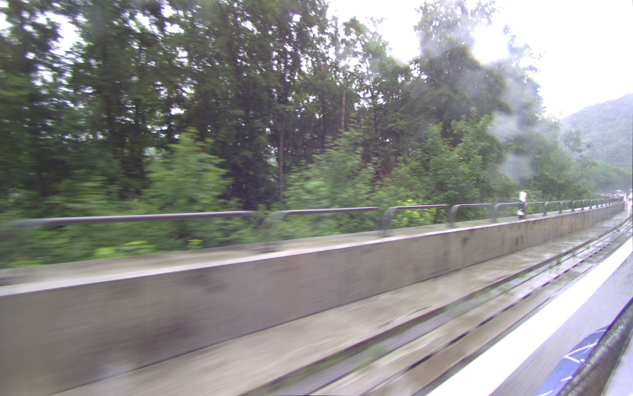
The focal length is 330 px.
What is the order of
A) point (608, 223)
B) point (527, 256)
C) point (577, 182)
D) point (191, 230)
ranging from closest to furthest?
point (527, 256) < point (191, 230) < point (608, 223) < point (577, 182)

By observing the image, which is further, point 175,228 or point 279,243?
point 279,243

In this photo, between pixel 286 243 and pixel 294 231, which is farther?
pixel 286 243

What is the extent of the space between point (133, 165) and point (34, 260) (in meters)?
12.4

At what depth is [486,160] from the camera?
1844cm

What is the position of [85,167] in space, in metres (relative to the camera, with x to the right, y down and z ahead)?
(-9.30, -1.05, 13.44)

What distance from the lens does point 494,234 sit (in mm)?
6739

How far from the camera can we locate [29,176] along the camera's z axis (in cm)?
1518

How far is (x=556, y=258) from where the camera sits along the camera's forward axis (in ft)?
22.5

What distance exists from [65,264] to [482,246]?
8.66 m

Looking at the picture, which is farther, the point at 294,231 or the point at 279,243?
the point at 279,243

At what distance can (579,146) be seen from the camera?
117 ft

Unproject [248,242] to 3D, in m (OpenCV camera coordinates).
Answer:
(-2.10, 1.53, 10.76)

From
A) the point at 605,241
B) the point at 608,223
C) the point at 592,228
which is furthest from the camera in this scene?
the point at 608,223

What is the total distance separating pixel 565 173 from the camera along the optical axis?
29844 mm

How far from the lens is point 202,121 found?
20.5 meters

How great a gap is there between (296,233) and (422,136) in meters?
21.1

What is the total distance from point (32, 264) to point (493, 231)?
895 centimetres

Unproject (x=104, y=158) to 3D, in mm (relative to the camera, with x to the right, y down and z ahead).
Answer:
(-9151, -1491, 14395)

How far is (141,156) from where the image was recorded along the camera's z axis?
16.0 meters

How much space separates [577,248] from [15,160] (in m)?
19.9

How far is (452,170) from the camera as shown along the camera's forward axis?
14.7 m

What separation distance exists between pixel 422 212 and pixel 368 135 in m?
13.6
